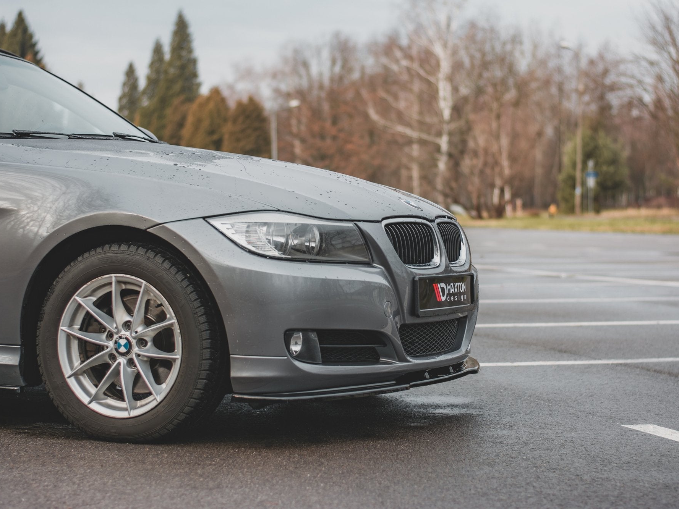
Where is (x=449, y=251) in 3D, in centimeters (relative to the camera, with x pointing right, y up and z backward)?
(53, 1, -405)

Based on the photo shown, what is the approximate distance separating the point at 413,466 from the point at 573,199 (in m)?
57.8

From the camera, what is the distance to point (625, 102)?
40650 millimetres

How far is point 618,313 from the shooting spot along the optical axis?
8310 millimetres

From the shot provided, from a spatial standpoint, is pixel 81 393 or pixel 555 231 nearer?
pixel 81 393

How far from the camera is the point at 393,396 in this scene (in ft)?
15.2

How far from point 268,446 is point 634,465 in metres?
1.46

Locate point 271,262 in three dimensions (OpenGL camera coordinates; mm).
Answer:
(-269, -32, -3345)

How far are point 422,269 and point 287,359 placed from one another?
748 millimetres

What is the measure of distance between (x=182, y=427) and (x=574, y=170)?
187 feet

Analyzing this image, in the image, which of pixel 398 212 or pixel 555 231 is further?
pixel 555 231

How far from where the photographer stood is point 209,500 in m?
2.87

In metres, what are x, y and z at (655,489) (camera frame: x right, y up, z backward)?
(1.11, -0.83, -2.98)

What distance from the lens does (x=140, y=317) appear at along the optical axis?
350 cm

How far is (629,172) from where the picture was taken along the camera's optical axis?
71.6 meters

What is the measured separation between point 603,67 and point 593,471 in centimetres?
5475

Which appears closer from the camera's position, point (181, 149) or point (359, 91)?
point (181, 149)

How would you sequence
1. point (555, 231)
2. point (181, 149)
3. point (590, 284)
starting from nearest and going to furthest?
point (181, 149)
point (590, 284)
point (555, 231)

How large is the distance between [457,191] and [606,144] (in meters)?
24.0

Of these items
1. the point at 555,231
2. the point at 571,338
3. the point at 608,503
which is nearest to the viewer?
the point at 608,503

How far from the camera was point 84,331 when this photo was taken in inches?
142

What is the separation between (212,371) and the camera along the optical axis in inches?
134

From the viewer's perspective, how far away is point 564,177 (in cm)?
5901
